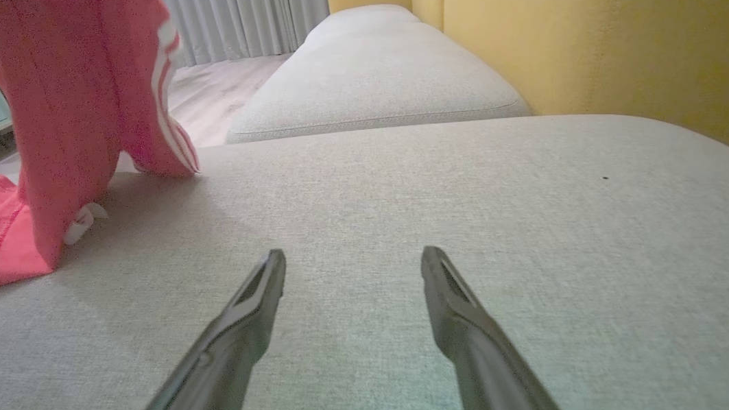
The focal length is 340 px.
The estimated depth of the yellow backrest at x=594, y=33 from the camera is 19.7 inches.
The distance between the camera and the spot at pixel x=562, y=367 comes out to 5.9 inches.
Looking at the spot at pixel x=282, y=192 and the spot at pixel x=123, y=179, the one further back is the spot at pixel x=123, y=179.
